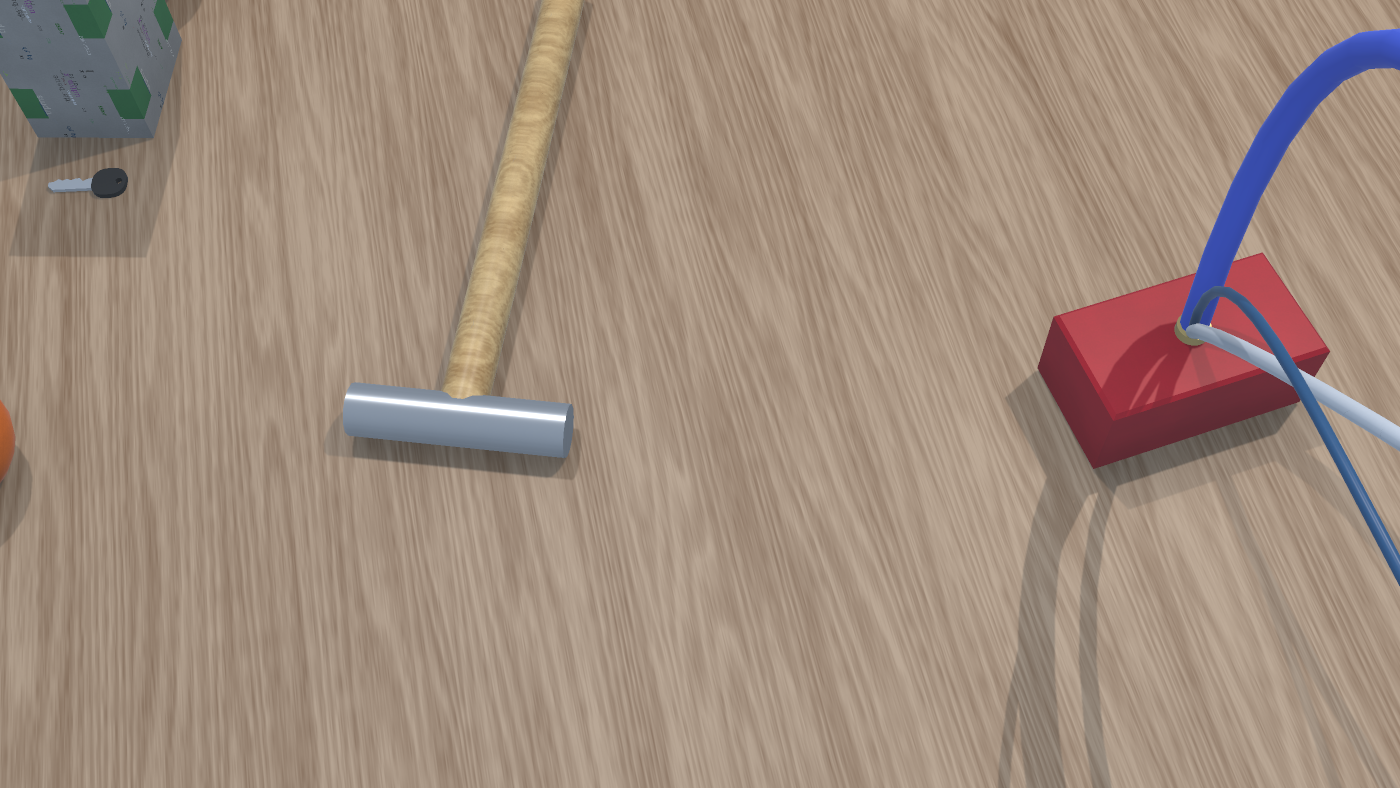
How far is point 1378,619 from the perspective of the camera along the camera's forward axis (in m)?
0.692

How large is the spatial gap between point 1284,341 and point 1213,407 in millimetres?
45

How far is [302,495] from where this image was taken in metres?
0.739

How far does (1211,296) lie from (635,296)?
0.299 metres

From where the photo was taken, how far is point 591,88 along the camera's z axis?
877mm

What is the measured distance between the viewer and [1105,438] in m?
0.710

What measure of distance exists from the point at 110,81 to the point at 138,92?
19 mm

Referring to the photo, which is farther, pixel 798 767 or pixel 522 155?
pixel 522 155

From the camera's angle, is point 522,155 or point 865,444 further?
point 522,155

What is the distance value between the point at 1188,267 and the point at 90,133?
619 mm

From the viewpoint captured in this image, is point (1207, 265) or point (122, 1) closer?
point (1207, 265)

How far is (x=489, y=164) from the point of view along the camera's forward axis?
0.848m

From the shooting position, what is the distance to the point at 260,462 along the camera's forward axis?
0.749 m

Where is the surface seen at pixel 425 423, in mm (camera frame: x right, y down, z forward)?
(-134, 14, 732)

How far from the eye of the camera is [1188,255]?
804mm

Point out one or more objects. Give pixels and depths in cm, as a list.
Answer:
- key [96,184]: 84.2 cm

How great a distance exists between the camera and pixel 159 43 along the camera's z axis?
0.869 meters

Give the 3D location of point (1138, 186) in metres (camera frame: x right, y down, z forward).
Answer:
(0.243, -0.115, 0.830)
